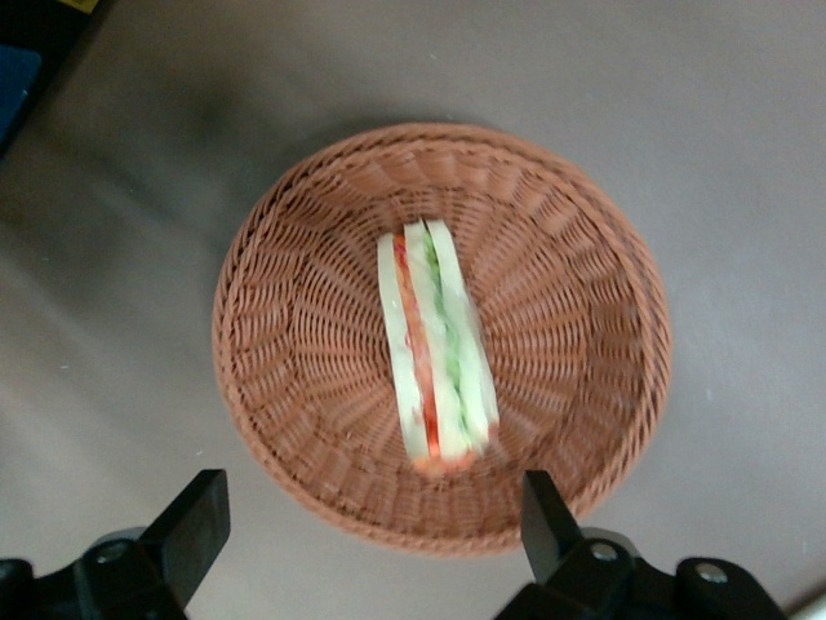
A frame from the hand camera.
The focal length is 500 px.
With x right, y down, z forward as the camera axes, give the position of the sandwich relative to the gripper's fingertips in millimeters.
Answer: [23, -35, 115]
